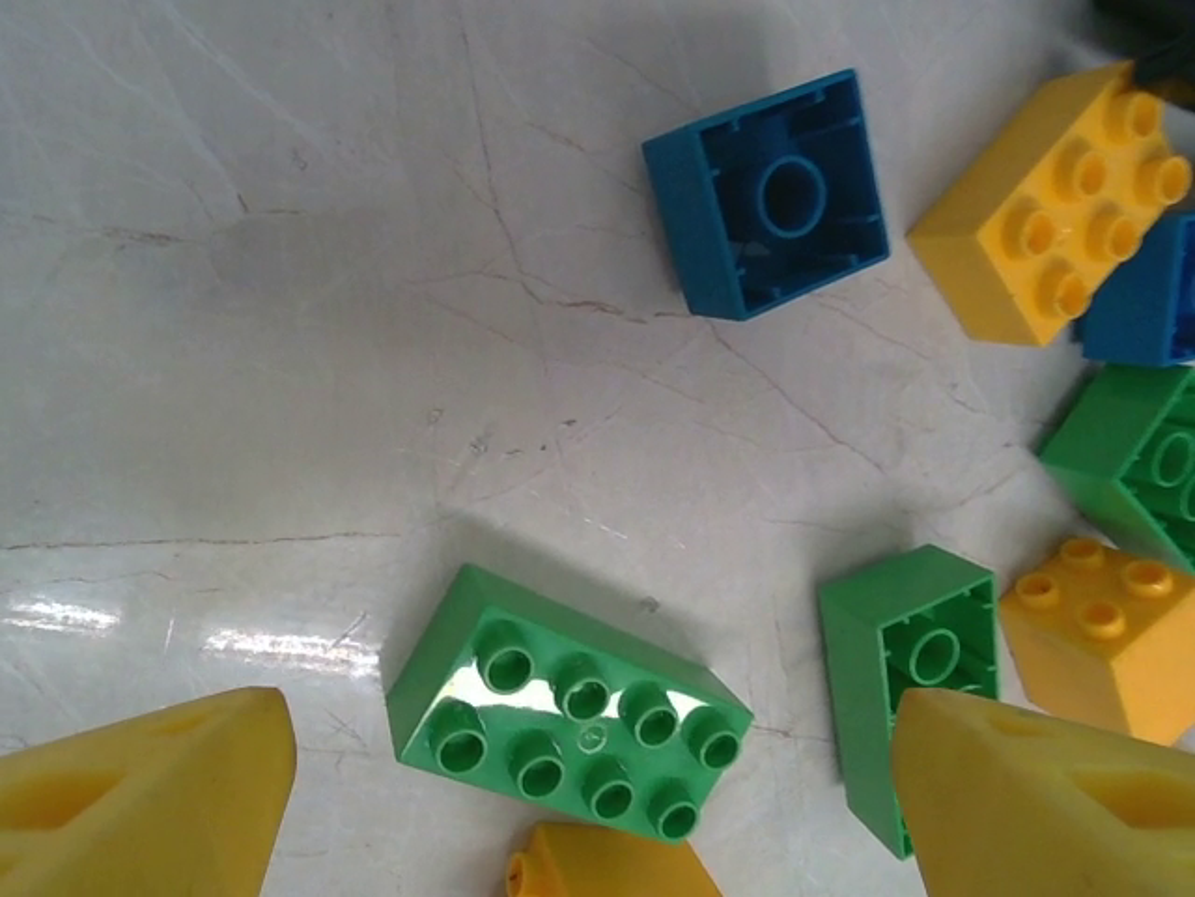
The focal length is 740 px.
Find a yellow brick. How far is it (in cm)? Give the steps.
Position in the image: (1059, 200)
Edge pixels: (989, 146), (1117, 263)
Apparent size = √((1117 − 989)² + (263 − 146)²) = 173 px
True size ≈ 3.5 cm
Depth = focal length × true size ÷ apparent size = 740 × 3.5 ÷ 173 = 15.0 cm
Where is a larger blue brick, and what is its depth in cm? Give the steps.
Position in the image: (766, 185)
Edge pixels: (667, 238), (872, 168)
Apparent size = √((872 − 667)² + (238 − 168)²) = 217 px
True size ≈ 3.6 cm
Depth = focal length × true size ÷ apparent size = 740 × 3.6 ÷ 217 = 12.3 cm
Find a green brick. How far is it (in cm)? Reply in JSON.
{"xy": [525, 699], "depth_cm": 12.7}
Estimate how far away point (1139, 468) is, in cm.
17.0
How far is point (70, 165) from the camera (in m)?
0.104
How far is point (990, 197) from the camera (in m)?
0.143
